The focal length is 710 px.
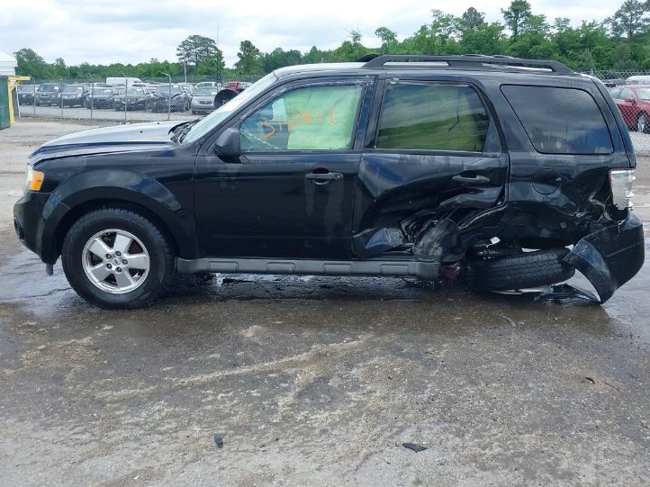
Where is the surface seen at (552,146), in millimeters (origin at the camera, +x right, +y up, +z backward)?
(1689, 724, -5266)

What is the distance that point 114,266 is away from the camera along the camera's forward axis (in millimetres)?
5233

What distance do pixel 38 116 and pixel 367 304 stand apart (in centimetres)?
2889

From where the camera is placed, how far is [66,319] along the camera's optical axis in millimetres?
5164

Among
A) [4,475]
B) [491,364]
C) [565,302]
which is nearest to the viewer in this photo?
[4,475]

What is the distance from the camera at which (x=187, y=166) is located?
512 centimetres

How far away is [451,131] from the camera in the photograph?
5259mm

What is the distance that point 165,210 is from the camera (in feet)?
16.8

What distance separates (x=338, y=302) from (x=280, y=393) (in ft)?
5.51

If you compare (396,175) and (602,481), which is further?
(396,175)

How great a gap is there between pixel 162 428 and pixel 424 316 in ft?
7.83

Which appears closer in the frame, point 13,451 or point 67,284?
point 13,451

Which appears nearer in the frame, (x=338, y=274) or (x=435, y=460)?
(x=435, y=460)

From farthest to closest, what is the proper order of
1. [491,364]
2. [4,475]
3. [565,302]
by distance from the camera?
[565,302] → [491,364] → [4,475]

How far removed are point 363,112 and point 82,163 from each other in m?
2.11

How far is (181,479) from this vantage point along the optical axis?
3.21m

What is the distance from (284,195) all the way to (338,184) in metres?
0.40

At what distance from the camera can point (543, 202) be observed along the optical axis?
5.26 m

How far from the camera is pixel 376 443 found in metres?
3.55

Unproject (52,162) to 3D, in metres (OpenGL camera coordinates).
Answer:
(-2.03, 0.60, -5.21)

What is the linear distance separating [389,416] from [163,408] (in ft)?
4.03

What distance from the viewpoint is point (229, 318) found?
17.1 ft

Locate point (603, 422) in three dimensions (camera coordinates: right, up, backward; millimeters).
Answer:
(1492, -959, -3837)
